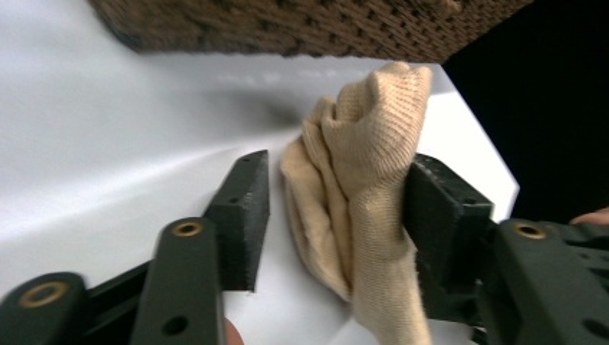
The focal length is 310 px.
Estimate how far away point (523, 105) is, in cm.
35.9
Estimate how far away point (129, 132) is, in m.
0.090
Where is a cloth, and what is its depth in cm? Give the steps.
Pixel: (359, 144)
Endpoints: (355, 316), (356, 82)
Size in the image = √((356 − 355)² + (316 − 82)²) = 234 px
Physical size ≈ 7.2 cm
Depth = focal length × physical size / size in the image = 310 × 7.2 / 234 = 9.5 cm
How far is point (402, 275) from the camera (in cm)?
8.5
